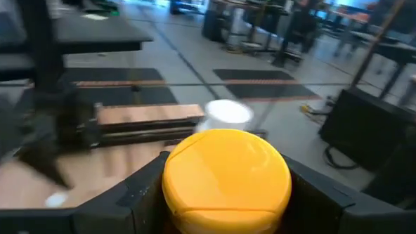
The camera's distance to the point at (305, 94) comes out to 3.32m.
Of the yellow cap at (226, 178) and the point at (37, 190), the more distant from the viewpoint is the point at (37, 190).
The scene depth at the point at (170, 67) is 3.23m.
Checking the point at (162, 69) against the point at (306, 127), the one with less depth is the point at (306, 127).
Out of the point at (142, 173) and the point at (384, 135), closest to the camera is the point at (142, 173).
